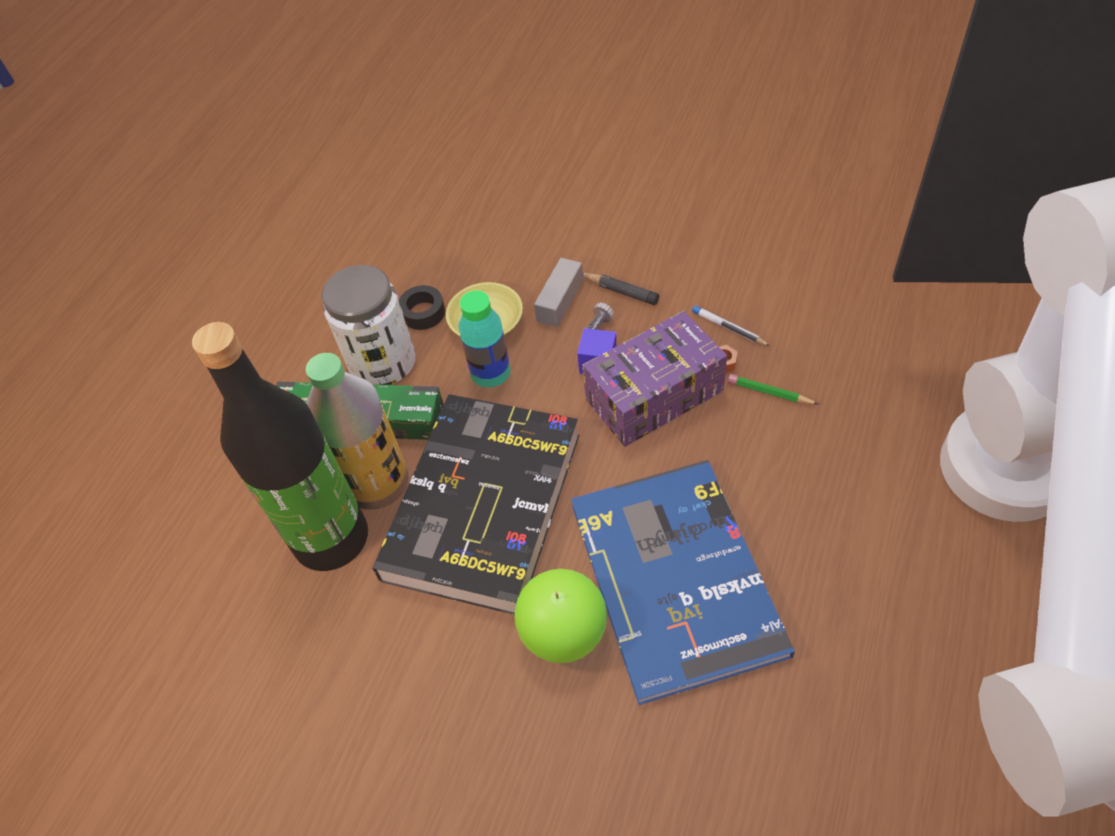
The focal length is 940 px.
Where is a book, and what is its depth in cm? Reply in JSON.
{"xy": [678, 582], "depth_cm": 84.2}
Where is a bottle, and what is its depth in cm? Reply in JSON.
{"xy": [282, 457], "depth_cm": 74.4}
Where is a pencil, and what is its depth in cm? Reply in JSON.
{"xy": [768, 389], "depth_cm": 96.4}
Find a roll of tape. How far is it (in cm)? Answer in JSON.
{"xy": [420, 297], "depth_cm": 107.9}
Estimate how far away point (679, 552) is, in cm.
86.0
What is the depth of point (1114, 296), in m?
0.62
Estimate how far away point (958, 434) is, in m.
0.89
